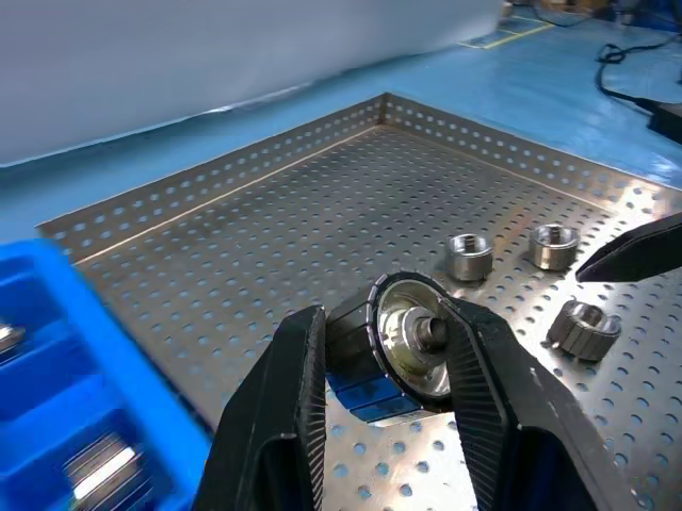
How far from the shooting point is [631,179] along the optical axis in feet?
1.243

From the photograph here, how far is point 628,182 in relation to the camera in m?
0.381

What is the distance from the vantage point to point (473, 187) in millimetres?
412

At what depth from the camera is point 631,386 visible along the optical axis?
24.8cm

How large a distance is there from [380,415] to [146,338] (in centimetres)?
21.4

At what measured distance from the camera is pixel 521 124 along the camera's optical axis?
1.789 feet

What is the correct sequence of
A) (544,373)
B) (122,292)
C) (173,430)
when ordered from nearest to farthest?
1. (544,373)
2. (173,430)
3. (122,292)

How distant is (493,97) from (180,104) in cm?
43.2

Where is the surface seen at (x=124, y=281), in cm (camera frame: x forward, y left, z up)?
(30.1, 15.5, -1.7)

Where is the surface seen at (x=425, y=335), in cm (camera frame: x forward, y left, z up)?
(9.5, -1.9, -1.8)

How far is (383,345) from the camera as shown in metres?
0.093

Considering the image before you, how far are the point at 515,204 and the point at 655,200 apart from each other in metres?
0.122

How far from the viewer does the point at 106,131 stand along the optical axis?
0.488 metres

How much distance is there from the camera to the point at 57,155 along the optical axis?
0.445 meters

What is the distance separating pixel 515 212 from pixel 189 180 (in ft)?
0.974

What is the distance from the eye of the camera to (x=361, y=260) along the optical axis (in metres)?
0.325

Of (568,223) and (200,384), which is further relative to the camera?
(568,223)

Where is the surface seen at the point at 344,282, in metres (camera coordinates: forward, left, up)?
(0.307, -0.003, -0.018)

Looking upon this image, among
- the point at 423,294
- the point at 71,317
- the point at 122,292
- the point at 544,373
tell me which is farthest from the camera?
the point at 122,292

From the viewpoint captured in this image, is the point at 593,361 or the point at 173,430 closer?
the point at 173,430

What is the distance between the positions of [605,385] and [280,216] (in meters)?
0.264

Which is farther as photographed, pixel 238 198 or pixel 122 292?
pixel 238 198

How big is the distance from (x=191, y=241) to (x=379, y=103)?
0.298m
